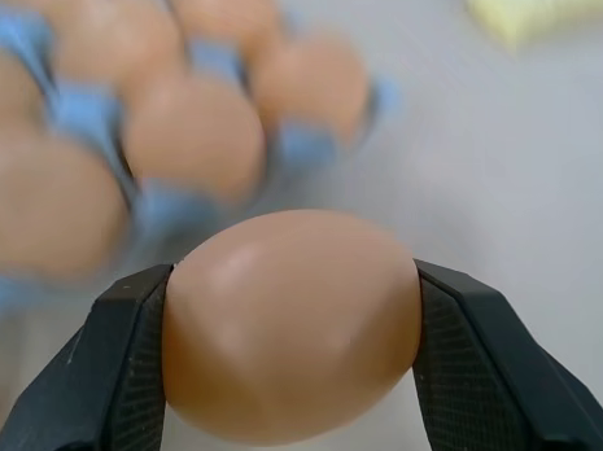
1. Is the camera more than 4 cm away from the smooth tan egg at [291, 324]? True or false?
True.
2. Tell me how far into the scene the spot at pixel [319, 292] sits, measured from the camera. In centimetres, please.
About 8.4 cm.
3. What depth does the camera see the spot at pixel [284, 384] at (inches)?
I'd say 3.0 in.
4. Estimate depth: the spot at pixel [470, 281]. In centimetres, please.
Close to 8.6 cm.
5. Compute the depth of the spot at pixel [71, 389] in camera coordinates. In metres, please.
About 0.060 m from the camera.
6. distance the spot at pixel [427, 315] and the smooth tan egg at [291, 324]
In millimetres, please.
The distance is about 24 mm.
